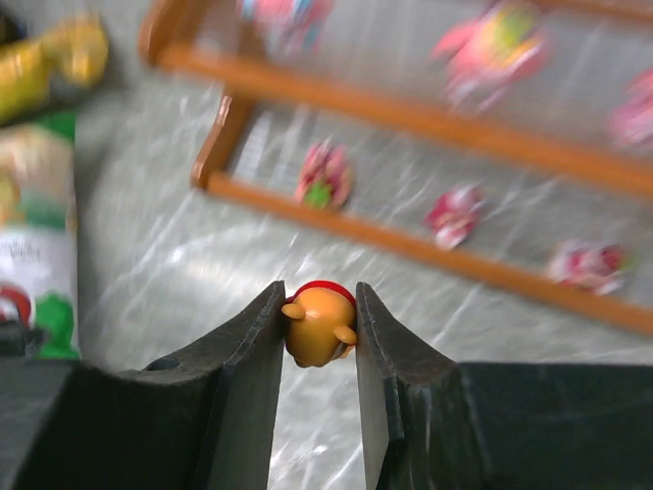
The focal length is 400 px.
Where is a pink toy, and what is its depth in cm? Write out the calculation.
Pixel: (454, 216)
Edges: (435, 239), (478, 187)
Apparent size = √((478 − 435)² + (239 − 187)²) = 67 px
True size ≈ 6.3 cm
Distance = focal length × true size ÷ apparent size = 400 × 6.3 ÷ 67 = 37.6 cm
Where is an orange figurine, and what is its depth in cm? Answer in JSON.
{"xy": [320, 337], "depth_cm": 12.6}
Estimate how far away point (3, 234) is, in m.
0.346
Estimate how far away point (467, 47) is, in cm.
21.9
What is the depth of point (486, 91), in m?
0.235
